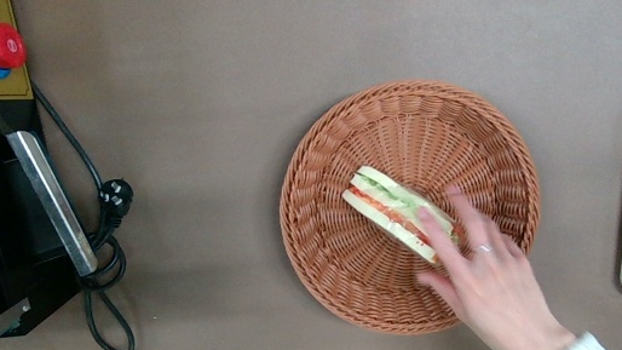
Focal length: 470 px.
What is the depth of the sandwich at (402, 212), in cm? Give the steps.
Real size: about 4.9 cm
Edges: (389, 232), (416, 194)
Apparent size = sqrt((416 - 389)^2 + (232 - 194)^2) = 47 px
Distance = focal length * real size / apparent size = 470 * 4.9 / 47 = 49.0 cm
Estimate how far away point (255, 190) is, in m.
0.563
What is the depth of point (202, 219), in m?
0.569
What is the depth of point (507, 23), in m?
0.531
